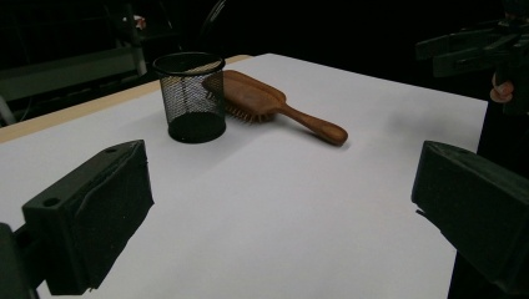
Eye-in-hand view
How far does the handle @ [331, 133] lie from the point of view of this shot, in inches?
About 14.3 in
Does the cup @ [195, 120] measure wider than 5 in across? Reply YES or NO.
NO
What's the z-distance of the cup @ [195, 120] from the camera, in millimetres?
About 348 mm
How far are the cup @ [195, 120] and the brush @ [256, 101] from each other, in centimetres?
About 9.6 cm
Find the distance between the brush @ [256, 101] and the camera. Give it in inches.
About 15.6 in
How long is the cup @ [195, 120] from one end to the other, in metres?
About 0.125 m
